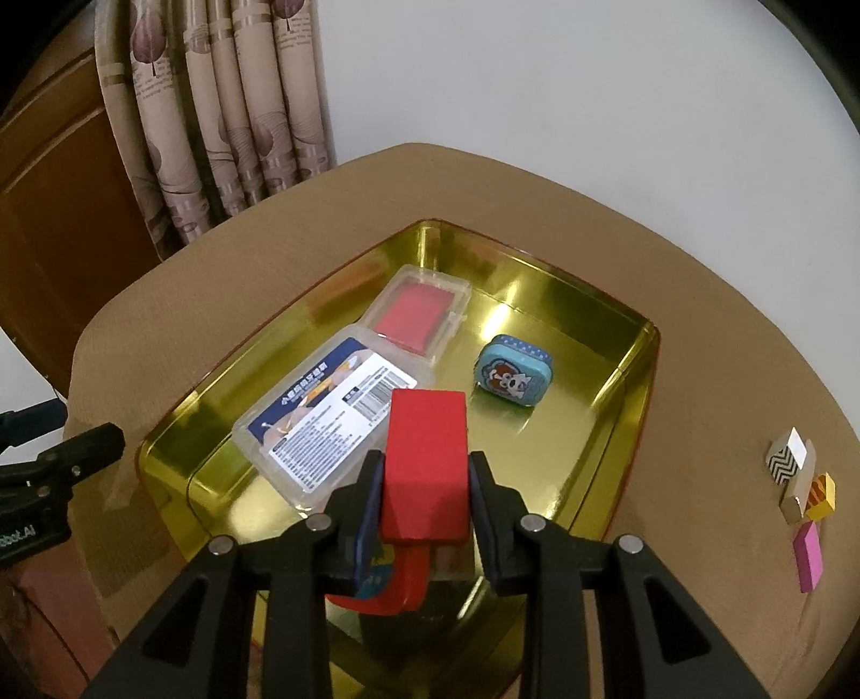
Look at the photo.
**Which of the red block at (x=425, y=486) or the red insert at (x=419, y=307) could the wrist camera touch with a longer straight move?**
the red insert

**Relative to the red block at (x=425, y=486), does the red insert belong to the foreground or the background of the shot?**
the background

